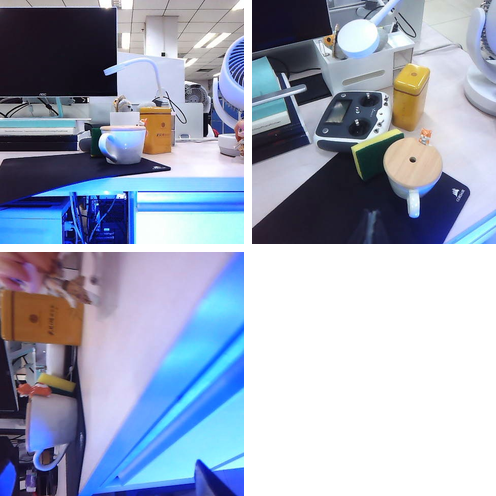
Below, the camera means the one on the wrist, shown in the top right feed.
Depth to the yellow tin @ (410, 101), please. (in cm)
49.0 centimeters.

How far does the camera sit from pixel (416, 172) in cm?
38.4 centimeters.

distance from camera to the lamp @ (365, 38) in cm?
36.8 centimeters.

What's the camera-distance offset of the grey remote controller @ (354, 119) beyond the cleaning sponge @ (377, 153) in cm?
6.7 centimeters.

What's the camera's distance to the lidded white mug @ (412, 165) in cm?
39.4 centimeters.

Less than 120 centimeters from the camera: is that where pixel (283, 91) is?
Yes.

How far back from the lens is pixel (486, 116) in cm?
58.1 centimeters.

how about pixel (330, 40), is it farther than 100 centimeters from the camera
No.

